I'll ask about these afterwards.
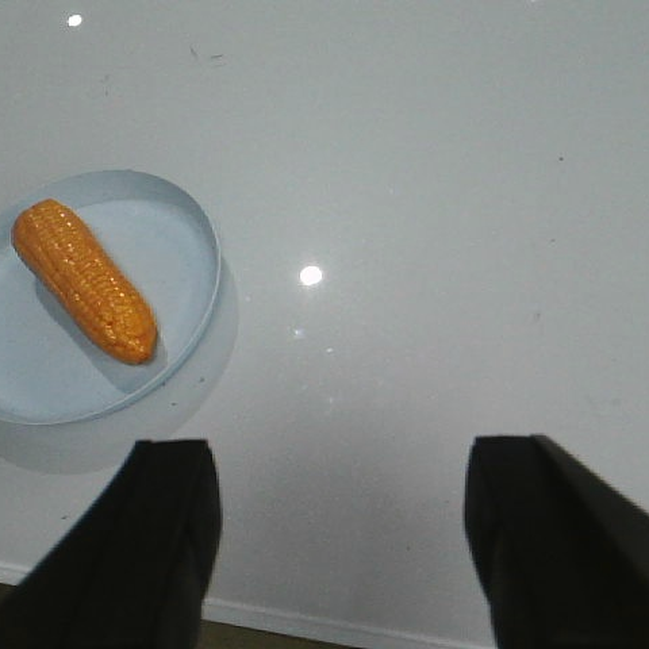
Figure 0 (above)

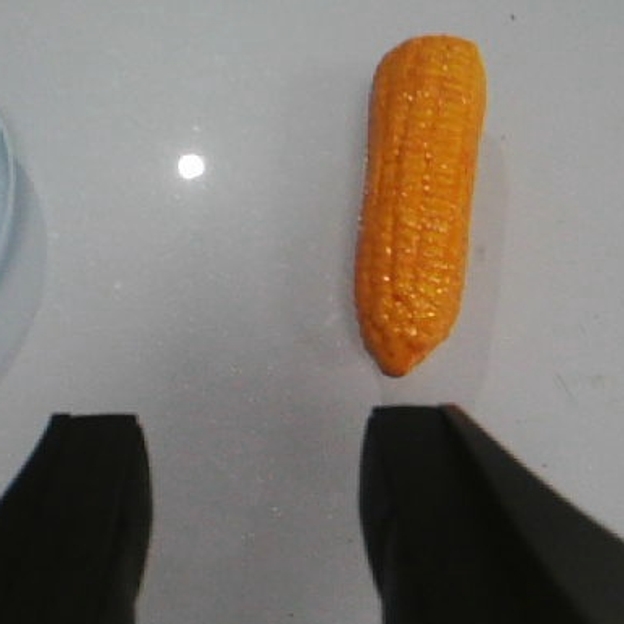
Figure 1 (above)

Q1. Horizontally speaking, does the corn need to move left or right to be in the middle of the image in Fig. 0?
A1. right

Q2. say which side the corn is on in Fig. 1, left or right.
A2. right

